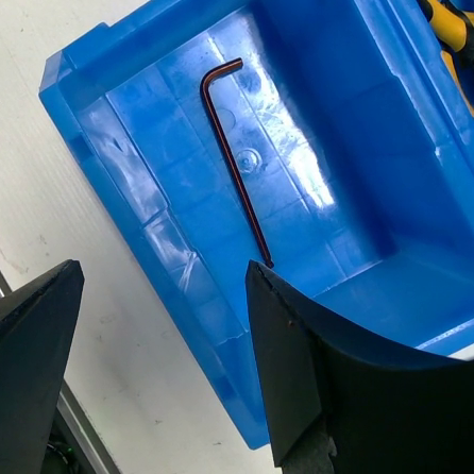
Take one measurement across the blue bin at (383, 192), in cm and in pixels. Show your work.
Actual size ≈ 15.9 cm
Opposite edges: (144, 271), (454, 85)
Apparent size = √((454 − 144)² + (271 − 85)²) = 362 px
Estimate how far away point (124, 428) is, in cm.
33.4
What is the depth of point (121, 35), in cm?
24.1
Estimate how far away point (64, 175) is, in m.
0.310
